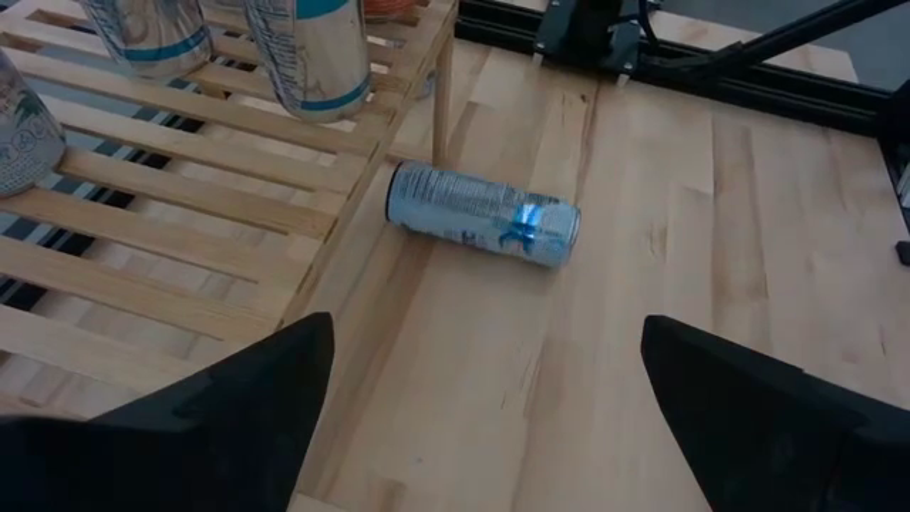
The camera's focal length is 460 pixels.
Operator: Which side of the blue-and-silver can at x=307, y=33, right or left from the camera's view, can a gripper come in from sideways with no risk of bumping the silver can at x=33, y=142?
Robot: right
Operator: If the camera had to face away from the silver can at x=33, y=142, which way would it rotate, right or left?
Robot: right
